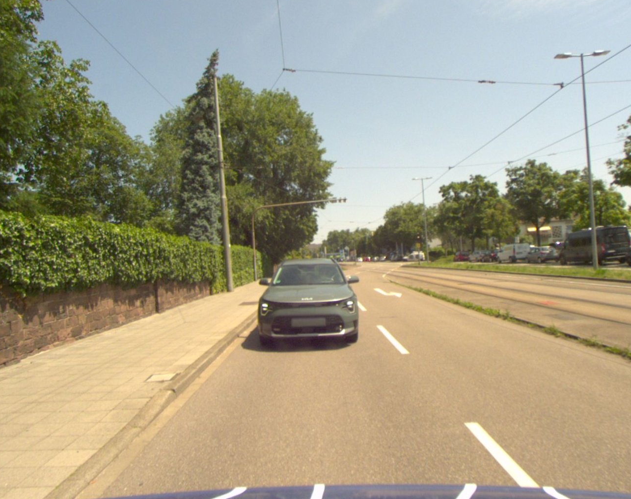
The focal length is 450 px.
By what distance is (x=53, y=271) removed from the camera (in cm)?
793

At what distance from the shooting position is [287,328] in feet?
24.4

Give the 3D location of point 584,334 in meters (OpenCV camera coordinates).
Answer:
(4.79, 1.51, 7.87)

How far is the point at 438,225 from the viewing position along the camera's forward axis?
255 feet

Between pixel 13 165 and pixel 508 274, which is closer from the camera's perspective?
pixel 13 165

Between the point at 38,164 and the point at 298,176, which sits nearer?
the point at 38,164

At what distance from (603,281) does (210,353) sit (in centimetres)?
1557

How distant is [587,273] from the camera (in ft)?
61.6

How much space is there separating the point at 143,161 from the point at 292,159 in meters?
11.5

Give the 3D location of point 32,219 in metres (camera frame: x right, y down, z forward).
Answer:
(-4.62, -0.49, 7.36)

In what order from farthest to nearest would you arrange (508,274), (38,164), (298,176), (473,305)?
(298,176) > (508,274) > (473,305) > (38,164)

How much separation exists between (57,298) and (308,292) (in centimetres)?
471

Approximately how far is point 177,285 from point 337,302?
9.07 m

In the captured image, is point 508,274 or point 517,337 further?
point 508,274

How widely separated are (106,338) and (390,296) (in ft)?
33.7

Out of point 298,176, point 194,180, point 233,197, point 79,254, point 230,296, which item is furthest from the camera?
point 298,176

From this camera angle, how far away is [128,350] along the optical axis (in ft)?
27.4

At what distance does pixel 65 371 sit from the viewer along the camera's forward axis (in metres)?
6.90

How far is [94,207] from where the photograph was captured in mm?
28042

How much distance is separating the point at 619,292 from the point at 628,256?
17.6 m

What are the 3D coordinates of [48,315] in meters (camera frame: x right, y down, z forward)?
(-4.86, 1.21, 8.18)

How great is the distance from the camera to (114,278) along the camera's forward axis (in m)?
10.5

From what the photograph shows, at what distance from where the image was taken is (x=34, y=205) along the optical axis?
778cm
